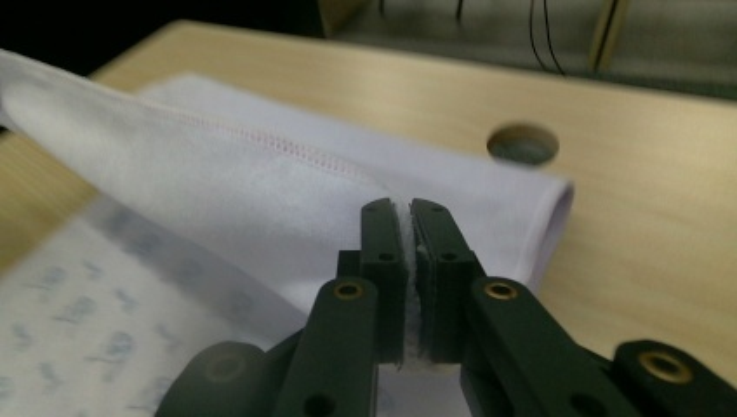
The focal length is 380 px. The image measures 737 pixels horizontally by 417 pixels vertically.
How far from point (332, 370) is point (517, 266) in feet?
0.512

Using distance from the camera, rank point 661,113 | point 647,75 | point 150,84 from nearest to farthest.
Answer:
point 661,113 → point 150,84 → point 647,75

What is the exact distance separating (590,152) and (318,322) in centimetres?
26.0

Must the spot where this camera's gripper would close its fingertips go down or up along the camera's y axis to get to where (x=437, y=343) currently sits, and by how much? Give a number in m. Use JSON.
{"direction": "down", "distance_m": 0.022}

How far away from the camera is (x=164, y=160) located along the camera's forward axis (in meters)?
0.182

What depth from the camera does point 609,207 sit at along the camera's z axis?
0.751 ft

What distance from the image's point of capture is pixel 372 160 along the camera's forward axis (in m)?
0.271

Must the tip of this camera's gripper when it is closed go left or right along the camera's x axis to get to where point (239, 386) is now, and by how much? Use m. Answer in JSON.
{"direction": "left", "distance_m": 0.027}

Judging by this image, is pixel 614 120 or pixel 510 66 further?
pixel 510 66

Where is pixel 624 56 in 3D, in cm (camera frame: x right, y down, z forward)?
(88.2, -52.1, 128.7)

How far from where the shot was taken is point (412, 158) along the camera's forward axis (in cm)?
26.5

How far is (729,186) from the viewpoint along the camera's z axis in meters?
0.222

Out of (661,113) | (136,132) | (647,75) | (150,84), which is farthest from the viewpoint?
(647,75)

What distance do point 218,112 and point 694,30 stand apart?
1.669 meters

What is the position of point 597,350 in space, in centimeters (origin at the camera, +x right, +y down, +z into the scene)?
(11.1, 6.9, 18.2)

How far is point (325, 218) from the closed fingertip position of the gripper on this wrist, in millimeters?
35

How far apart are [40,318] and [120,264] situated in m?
0.060

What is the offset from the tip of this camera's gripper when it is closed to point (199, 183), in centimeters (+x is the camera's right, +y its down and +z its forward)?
(-8.5, -1.8, 5.9)

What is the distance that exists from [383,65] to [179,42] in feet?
1.065

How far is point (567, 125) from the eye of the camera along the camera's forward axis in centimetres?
27.7

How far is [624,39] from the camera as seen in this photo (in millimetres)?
1338

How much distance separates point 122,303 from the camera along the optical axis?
25.5 centimetres

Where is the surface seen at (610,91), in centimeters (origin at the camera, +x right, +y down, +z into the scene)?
(18.9, -9.1, 29.1)

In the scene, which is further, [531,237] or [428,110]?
[428,110]

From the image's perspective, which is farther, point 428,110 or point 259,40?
point 259,40

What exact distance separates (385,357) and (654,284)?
0.186m

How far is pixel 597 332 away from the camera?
0.187 meters
